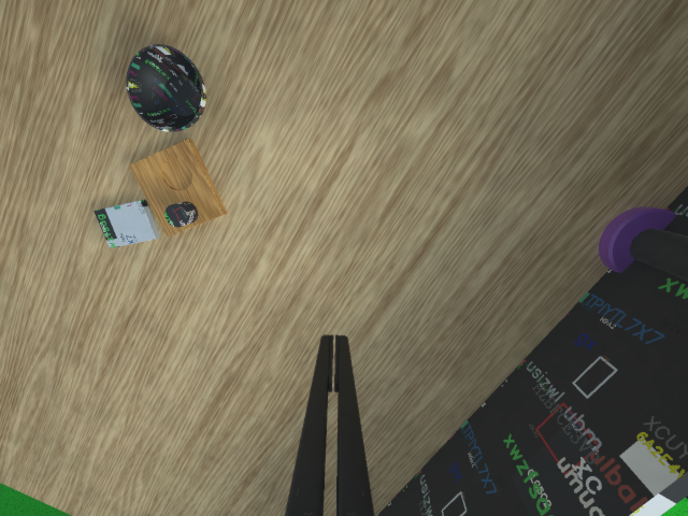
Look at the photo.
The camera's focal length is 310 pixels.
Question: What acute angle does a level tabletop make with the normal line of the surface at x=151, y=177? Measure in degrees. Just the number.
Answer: 90

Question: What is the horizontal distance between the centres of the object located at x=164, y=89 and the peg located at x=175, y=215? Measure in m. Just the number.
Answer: 0.14

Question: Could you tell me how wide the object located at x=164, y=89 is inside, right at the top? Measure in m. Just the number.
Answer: 0.08

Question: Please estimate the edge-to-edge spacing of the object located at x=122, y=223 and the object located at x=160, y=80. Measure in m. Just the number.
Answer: 0.11

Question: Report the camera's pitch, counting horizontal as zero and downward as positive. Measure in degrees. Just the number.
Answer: 73

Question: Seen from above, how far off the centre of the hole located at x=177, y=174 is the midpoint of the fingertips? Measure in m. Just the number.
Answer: 0.24

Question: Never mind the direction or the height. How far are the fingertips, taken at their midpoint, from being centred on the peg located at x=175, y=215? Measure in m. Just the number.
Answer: 0.22

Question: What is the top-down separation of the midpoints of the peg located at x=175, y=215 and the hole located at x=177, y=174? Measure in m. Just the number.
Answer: 0.05

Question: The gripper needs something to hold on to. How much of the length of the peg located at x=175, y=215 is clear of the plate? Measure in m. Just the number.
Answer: 0.03

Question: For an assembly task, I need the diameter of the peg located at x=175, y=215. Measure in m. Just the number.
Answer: 0.03

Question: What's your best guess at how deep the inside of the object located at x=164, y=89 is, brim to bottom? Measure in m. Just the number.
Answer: 0.03

